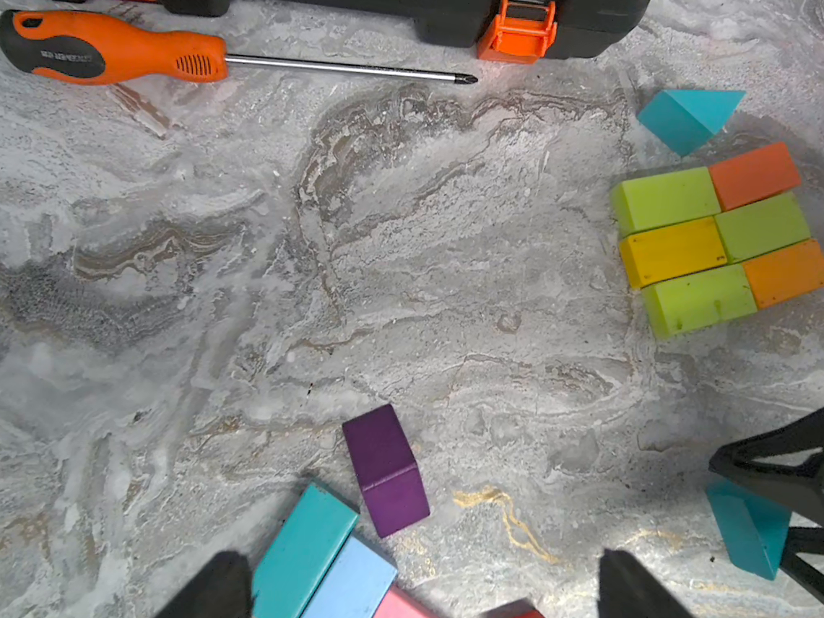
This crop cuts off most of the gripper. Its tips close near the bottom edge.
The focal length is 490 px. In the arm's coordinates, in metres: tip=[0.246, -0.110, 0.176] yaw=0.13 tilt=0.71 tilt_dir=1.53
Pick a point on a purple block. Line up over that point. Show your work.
Purple block: pixel (381, 454)
Going straight down, the gripper lands at: (384, 489)
Error right in the picture ≈ -0.001 m
Error up in the picture ≈ 0.015 m
Picture right, in the arm's axes = (cos(yaw), sin(yaw)) = (cos(0.13), sin(0.13)) = (0.992, 0.130)
Picture up, in the arm's axes = (-sin(yaw), cos(yaw)) = (-0.130, 0.992)
Move = error right × picture right + error up × picture up = -0.001 × (0.992, 0.130) + 0.015 × (-0.130, 0.992) = (-0.003, 0.015) m
Goal = tip + move = (0.246, -0.110) + (-0.003, 0.015) = (0.243, -0.095) m
Length of the move = √((-0.003)² + 0.015²) = 0.015 m
Lined up already (within 0.02 m)? 0.015 < 0.02, so yes
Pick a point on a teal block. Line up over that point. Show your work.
Teal block: pixel (309, 541)
Going straight down, the gripper lands at: (384, 489)
Error right in the picture ≈ -0.034 m
Error up in the picture ≈ -0.023 m
Picture right, in the arm's axes = (cos(yaw), sin(yaw)) = (cos(0.13), sin(0.13)) = (0.992, 0.130)
Picture up, in the arm's axes = (-sin(yaw), cos(yaw)) = (-0.130, 0.992)
Move = error right × picture right + error up × picture up = -0.034 × (0.992, 0.130) + (-0.023) × (-0.130, 0.992) = (-0.031, -0.027) m
Goal = tip + move = (0.246, -0.110) + (-0.031, -0.027) = (0.215, -0.137) m
Length of the move = √((-0.031)² + (-0.027)²) = 0.041 m
Lined up already (within 0.02 m)? 0.041 ≥ 0.02, so no
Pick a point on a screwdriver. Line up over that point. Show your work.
Screwdriver: pixel (87, 48)
Going straight down, the gripper lands at: (384, 489)
Error right in the picture ≈ -0.157 m
Error up in the picture ≈ 0.207 m
Picture right, in the arm's axes = (cos(yaw), sin(yaw)) = (cos(0.13), sin(0.13)) = (0.992, 0.130)
Picture up, in the arm's axes = (-sin(yaw), cos(yaw)) = (-0.130, 0.992)
Move = error right × picture right + error up × picture up = -0.157 × (0.992, 0.130) + 0.207 × (-0.130, 0.992) = (-0.183, 0.185) m
Goal = tip + move = (0.246, -0.110) + (-0.183, 0.185) = (0.063, 0.075) m
Length of the move = √((-0.183)² + 0.185²) = 0.260 m
Lined up already (within 0.02 m)? 0.260 ≥ 0.02, so no
